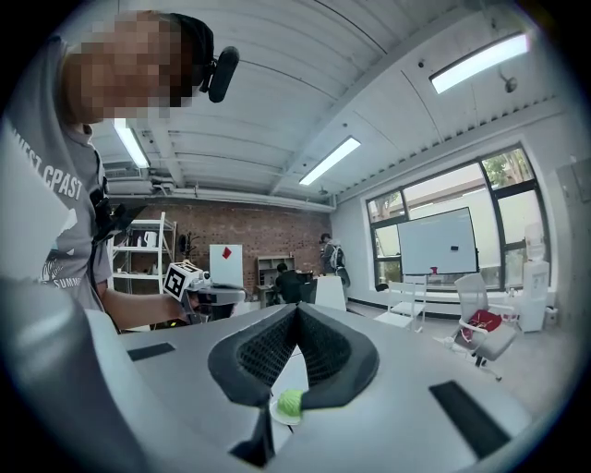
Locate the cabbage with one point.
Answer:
(291, 402)

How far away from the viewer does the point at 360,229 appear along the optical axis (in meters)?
3.275

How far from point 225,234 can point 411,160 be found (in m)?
3.922

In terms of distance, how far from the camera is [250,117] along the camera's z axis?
1.318 metres

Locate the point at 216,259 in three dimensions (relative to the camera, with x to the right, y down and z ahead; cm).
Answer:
(-125.8, 34.8, 203.9)

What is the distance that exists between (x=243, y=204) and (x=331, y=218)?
2.547 m

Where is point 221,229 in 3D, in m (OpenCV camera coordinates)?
(-1.542, -0.160, 2.693)

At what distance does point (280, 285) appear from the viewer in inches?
93.96

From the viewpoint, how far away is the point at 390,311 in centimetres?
155.4

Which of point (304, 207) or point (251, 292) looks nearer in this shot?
point (251, 292)

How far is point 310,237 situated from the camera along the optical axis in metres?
3.713

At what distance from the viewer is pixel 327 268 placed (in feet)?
9.048

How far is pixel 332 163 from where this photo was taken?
177.7 centimetres

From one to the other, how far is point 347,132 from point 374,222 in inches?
88.13

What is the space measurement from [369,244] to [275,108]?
322.2 centimetres

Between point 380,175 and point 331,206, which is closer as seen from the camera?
point 380,175

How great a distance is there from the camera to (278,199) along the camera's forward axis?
2968mm

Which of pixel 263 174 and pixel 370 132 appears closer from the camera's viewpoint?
pixel 370 132
